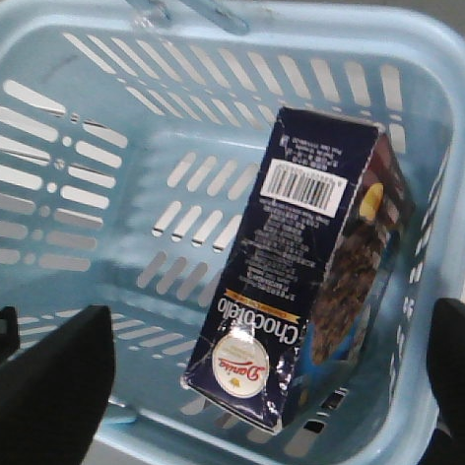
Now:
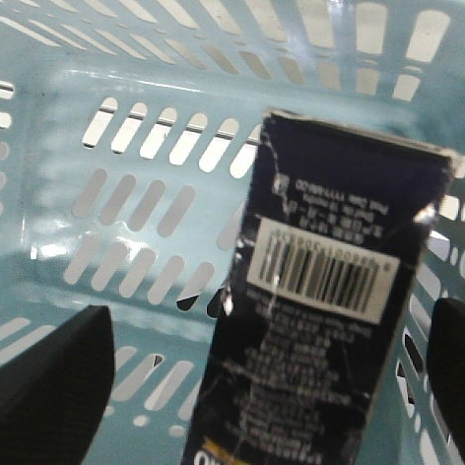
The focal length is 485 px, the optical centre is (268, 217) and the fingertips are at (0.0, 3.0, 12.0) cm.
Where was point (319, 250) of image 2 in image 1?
[301, 174]
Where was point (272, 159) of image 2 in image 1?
[281, 128]
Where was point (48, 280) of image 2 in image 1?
[124, 283]
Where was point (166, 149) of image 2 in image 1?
[226, 189]
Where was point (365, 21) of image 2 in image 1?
[352, 77]
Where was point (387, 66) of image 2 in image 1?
[378, 117]
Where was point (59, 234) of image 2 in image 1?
[138, 249]
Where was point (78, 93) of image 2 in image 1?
[170, 148]
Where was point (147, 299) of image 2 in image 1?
[197, 302]
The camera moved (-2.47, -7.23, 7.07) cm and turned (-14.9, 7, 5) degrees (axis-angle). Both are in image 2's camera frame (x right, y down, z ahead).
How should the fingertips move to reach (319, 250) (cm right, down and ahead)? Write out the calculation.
In image 1: (301, 174)
Lens distortion: small
With the camera's turn undone = (301, 174) rotated by (14.9, -7, -5) degrees = (232, 41)
Parallax in y = 41 - 250 = -209 px
Pixels from centre = 41 - 217 = -176 px
Depth = (focal length · move down - pixels from centre · move ahead) / parallax = (485 · (-7.23) - (-176) · 7.07) / (-209) = (-3506.55 - (-1244.32)) / (-209) = -2262.23 / (-209) = 10.8 cm
Right of the camera = (x - centre x) · depth / focal length = (319 - 268) · 10.8 / 485 = 1.1 cm
Down from the camera = (y - centre y) · depth / focal length = (250 - 217) · 10.8 / 485 = 0.7 cm
From the fingertips = (right, down, depth) - fingertips = (1.1, 0.7, 10.8) - (0.0, 3.0, 12.0) = (1.1, -2.3, -1.2) cm
If I closed now, would that point be between the fingertips? no
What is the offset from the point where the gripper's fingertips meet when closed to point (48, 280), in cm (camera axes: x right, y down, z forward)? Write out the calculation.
In image 1: (124, 283)
Lens distortion: small
With the camera's turn undone = (124, 283) rotated by (14.9, -7, -5) degrees = (59, 172)
Parallax in y = 172 - 280 = -108 px
Pixels from centre = 172 - 217 = -45 px
Depth = (focal length · move down - pixels from centre · move ahead) / parallax = (485 · (-7.23) - (-45) · 7.07) / (-108) = (-3506.55 - (-318.15)) / (-108) = -3188.4 / (-108) = 29.5 cm
Right of the camera = (x - centre x) · depth / focal length = (48 - 268) · 29.5 / 485 = -13.4 cm
Down from the camera = (y - centre y) · depth / focal length = (280 - 217) · 29.5 / 485 = 3.8 cm
From the fingertips = (right, down, depth) - fingertips = (-13.4, 3.8, 29.5) - (0.0, 3.0, 12.0) = (-13.4, 0.8, 17.5) cm
If I closed now, would that point be between the fingertips? no
